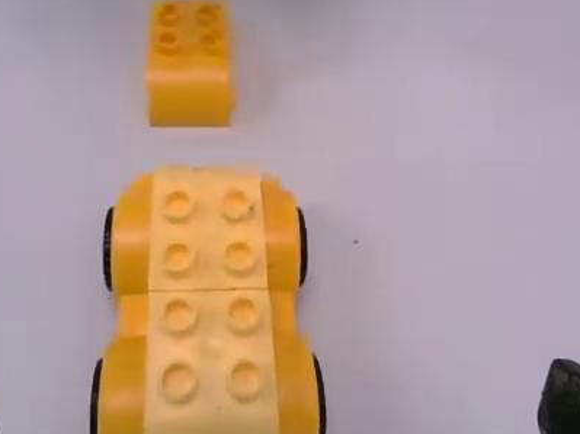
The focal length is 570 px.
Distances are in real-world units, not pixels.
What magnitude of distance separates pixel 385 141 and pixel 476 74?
62 millimetres

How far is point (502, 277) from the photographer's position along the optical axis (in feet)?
0.676

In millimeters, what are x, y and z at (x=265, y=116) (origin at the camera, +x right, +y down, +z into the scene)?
(-10, -40, 227)

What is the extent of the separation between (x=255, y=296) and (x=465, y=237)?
3.87 inches

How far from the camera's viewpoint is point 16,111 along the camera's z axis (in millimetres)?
212

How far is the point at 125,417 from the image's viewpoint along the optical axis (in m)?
0.134

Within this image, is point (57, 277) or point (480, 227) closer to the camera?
point (57, 277)

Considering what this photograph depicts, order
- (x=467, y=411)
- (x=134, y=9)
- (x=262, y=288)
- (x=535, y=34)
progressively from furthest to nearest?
(x=535, y=34)
(x=134, y=9)
(x=467, y=411)
(x=262, y=288)

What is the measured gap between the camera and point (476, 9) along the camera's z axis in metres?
0.279

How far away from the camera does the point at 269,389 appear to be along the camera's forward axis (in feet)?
0.450

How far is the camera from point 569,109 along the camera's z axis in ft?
0.831

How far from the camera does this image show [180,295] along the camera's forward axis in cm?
14.5

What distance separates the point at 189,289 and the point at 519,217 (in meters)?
0.136

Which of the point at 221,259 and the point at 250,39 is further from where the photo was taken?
the point at 250,39

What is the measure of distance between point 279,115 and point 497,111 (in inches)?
3.74

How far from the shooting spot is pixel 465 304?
0.652 ft

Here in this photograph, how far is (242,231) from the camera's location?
0.516ft

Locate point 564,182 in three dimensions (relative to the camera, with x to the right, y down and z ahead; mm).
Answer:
(109, -14, 232)

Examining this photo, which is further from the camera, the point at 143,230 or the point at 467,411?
the point at 467,411

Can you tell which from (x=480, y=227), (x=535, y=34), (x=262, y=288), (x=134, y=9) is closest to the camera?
(x=262, y=288)

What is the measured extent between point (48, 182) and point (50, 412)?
0.080 m

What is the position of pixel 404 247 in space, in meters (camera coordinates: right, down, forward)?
(0.041, 0.011, 0.207)

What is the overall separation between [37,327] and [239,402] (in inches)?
3.03
